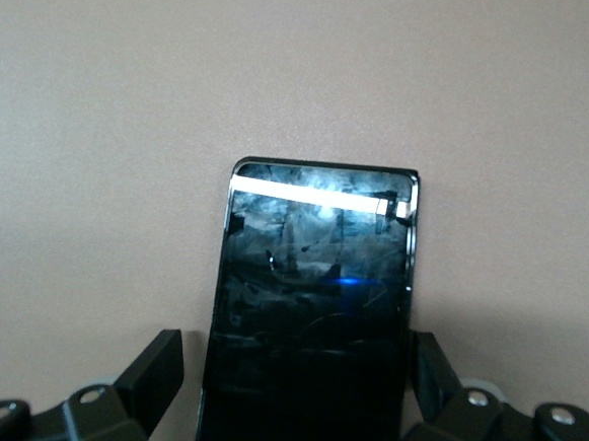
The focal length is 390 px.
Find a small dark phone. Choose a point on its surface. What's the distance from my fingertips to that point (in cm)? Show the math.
Where the fingertips would meet: at (301, 342), depth ≈ 16.4 cm
Small dark phone: at (307, 349), depth ≈ 14.4 cm
Forward = object depth − fingertip depth = 14.4 − 16.4 = -2.0 cm
Right of the fingertips ≈ 0.4 cm
Down from the fingertips ≈ -0.5 cm
Distance = √(forward² + right² + down²) = √((-2.0)² + 0.4² + (-0.5)²) = 2.1 cm
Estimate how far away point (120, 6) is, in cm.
17.7
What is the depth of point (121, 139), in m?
0.169
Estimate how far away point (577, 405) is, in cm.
14.3
